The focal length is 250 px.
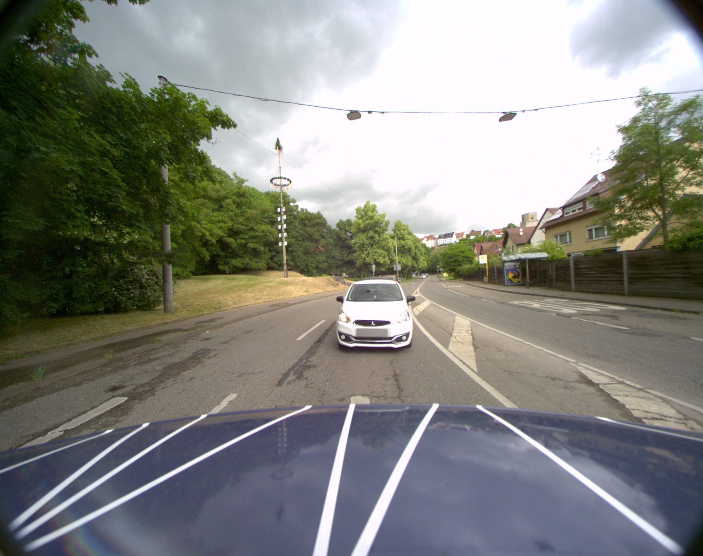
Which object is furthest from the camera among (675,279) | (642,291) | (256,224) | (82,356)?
(256,224)

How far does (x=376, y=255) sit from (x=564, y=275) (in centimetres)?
2989

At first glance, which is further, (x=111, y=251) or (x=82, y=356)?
(x=111, y=251)

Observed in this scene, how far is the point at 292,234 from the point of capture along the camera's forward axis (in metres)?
47.8

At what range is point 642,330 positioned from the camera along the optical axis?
6.63 meters

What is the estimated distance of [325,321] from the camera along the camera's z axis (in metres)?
9.72

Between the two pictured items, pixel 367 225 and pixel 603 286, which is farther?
pixel 367 225

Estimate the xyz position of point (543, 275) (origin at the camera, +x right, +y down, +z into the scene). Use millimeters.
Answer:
(15157, -436, 19617)

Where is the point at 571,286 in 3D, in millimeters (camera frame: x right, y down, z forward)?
(12996, 316, 14675)

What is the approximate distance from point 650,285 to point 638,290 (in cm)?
52

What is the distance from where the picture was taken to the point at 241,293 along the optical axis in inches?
694

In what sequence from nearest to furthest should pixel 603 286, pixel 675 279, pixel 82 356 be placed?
pixel 82 356 → pixel 675 279 → pixel 603 286

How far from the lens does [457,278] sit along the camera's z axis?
163 feet

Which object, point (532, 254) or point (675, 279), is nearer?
point (675, 279)

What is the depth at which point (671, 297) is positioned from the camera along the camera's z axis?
381 inches

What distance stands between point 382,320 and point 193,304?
1197 centimetres

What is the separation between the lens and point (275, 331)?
26.3ft

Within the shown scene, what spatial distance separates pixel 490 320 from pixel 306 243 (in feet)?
147

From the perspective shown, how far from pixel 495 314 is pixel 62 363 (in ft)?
42.3

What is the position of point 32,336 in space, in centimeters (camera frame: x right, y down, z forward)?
(-920, 160, 710)

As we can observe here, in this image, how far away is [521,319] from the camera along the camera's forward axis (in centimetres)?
890

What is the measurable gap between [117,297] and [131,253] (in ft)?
10.7

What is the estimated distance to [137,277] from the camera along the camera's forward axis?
10.3 meters
